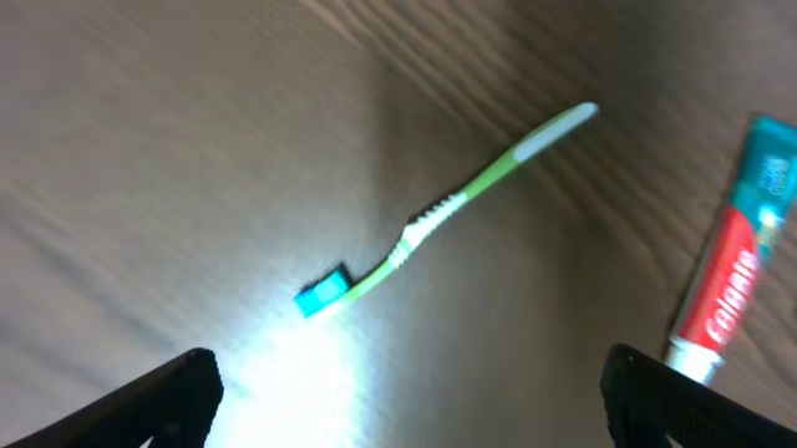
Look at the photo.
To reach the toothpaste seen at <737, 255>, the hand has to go right.
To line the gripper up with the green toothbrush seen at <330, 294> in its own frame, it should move 3.7cm to the left and 5.5cm down.
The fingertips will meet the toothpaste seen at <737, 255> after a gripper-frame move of 17.1cm to the right, 3.1cm down and 10.5cm forward.
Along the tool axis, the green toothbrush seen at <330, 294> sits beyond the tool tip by 10.5cm.
